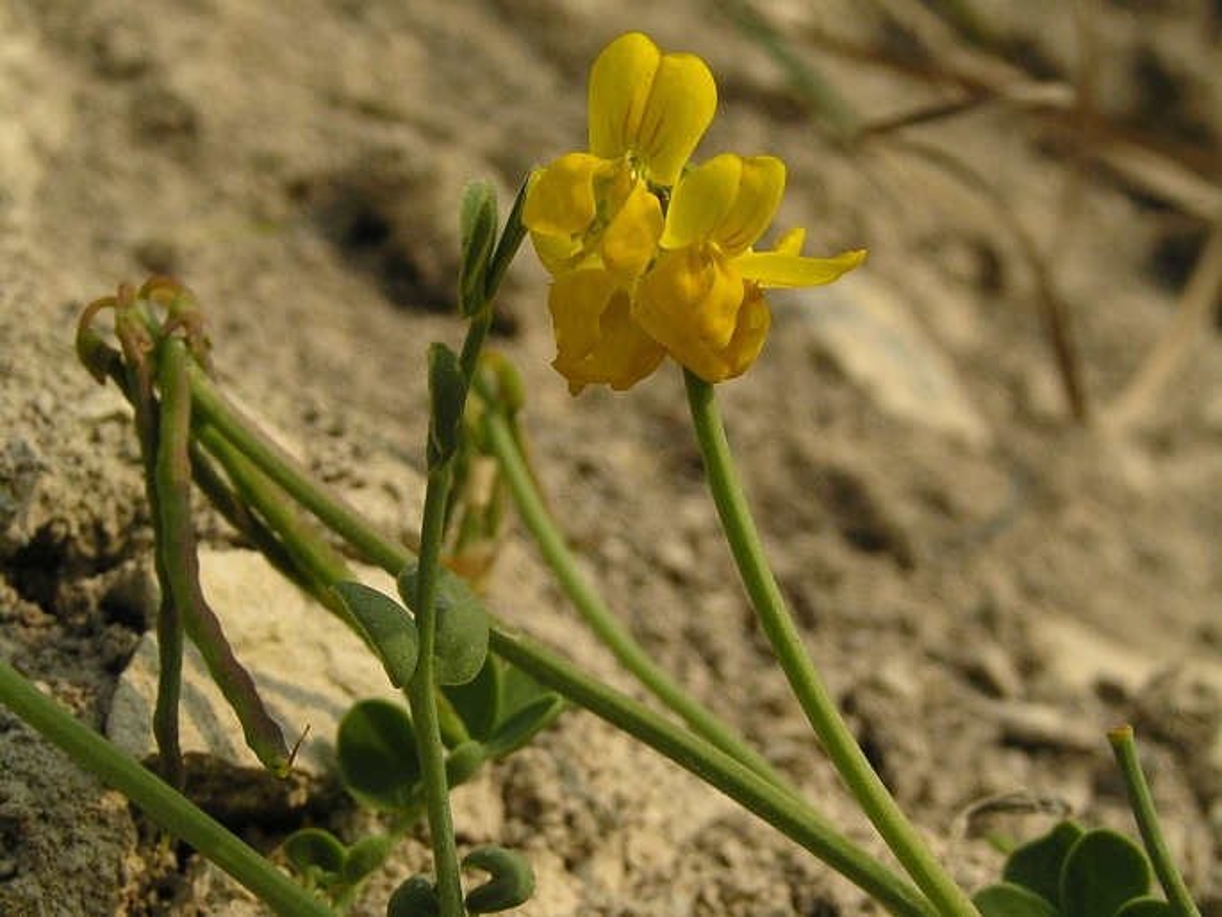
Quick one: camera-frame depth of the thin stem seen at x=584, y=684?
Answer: Depth: 0.103 m.
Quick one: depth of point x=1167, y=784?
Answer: Depth: 0.138 m.
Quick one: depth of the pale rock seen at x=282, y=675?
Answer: Depth: 0.117 m.
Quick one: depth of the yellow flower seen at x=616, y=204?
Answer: Depth: 0.097 m.
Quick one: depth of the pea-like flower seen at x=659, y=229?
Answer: Depth: 0.096 m.
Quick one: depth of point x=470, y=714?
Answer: Depth: 0.110 m.
